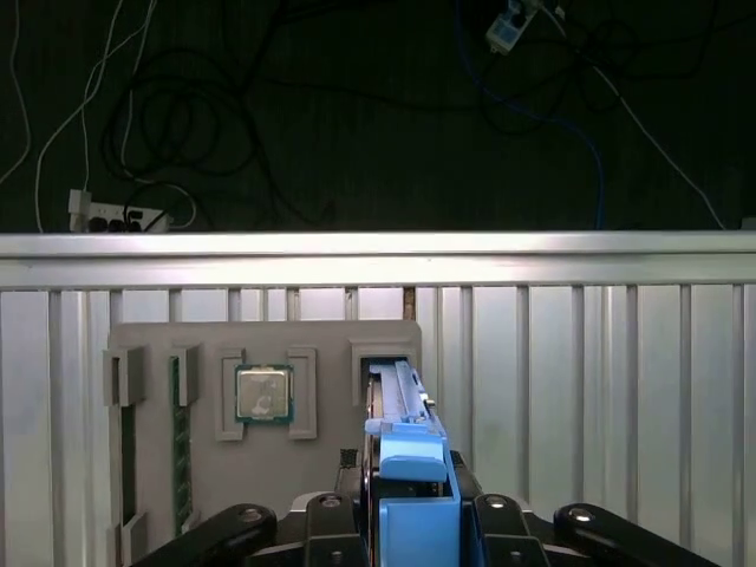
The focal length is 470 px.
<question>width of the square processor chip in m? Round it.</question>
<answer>Probably around 0.04 metres.</answer>
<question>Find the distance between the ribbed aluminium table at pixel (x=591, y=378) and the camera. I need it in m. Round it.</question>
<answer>Roughly 0.33 metres from the viewpoint.</answer>
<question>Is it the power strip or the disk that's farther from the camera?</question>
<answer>The power strip is further.</answer>
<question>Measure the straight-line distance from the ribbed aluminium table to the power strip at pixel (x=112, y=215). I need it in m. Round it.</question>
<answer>They're about 1.15 metres apart.</answer>
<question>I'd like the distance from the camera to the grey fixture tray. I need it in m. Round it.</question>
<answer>Looks like 0.31 metres.</answer>
